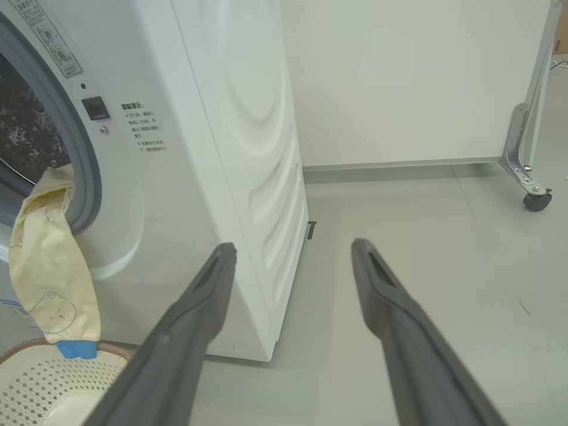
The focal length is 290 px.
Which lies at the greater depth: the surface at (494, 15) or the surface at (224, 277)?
the surface at (494, 15)
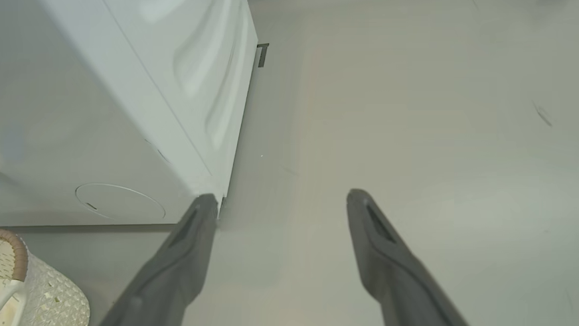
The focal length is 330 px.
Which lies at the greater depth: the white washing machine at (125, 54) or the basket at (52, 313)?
the basket
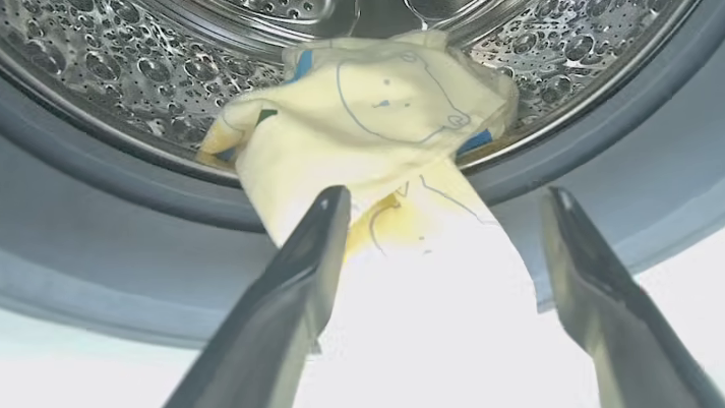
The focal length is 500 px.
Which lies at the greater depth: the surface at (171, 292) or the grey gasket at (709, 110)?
the surface at (171, 292)
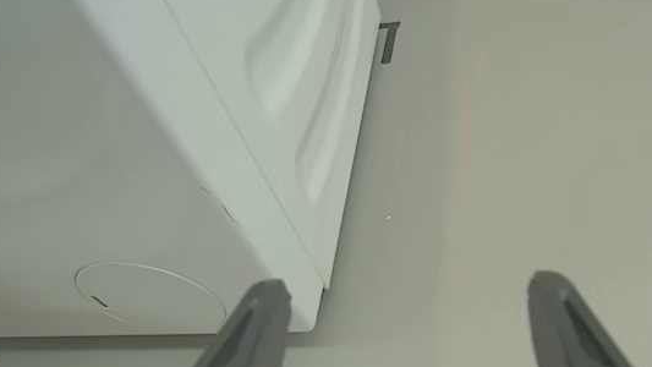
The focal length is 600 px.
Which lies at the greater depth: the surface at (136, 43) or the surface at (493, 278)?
the surface at (493, 278)
